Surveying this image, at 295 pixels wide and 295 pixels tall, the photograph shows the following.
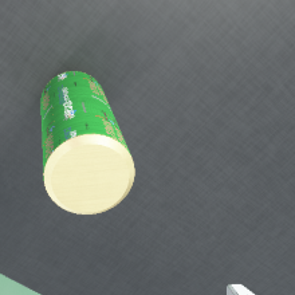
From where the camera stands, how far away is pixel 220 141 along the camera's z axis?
0.417 metres

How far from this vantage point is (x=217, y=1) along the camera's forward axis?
0.362 m

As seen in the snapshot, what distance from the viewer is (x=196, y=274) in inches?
18.98

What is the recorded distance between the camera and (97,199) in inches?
10.09

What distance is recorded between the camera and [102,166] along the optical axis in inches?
9.77

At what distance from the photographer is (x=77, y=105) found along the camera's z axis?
0.283m

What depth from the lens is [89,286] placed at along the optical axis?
0.458m

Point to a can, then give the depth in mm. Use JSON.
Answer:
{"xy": [82, 146], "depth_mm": 240}

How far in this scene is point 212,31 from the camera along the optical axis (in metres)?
0.371

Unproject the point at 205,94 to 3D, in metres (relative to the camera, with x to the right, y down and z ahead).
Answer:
(0.048, -0.044, 0.393)
